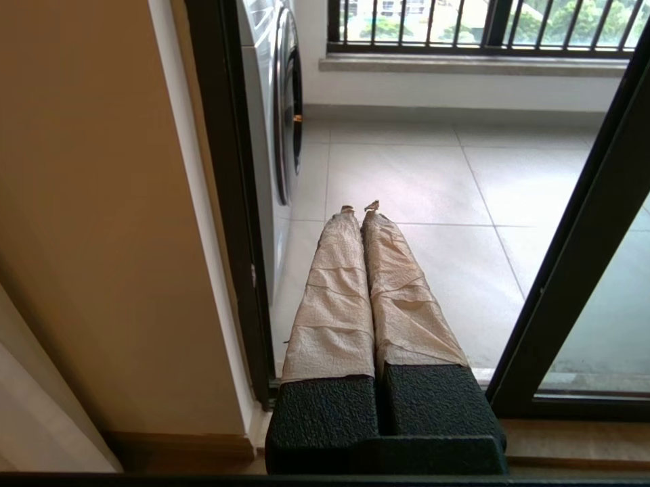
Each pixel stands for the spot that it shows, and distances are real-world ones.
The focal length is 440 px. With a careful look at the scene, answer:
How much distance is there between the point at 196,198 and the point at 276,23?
2.179 ft

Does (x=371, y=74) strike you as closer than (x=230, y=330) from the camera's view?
No

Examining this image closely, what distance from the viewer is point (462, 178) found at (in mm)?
1809

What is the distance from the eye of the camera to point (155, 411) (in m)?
0.837

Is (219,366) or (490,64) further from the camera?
(490,64)

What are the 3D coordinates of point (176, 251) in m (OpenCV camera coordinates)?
(-0.189, 0.011, 0.556)

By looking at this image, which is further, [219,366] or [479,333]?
[479,333]

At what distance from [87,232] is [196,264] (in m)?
0.135

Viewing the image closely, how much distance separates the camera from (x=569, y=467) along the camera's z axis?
95.1 cm

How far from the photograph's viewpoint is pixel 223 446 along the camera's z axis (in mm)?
918

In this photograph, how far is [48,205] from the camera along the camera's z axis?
510 millimetres

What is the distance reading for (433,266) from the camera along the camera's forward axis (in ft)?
4.713

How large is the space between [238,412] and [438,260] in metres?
0.864

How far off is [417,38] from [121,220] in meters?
1.899

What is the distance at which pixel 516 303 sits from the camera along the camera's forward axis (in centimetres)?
133.2

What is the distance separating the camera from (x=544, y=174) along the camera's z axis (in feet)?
6.017

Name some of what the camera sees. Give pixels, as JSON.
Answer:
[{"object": "washing machine", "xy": [273, 101]}]

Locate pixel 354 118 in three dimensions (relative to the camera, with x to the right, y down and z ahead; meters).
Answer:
(0.142, -0.611, 2.165)
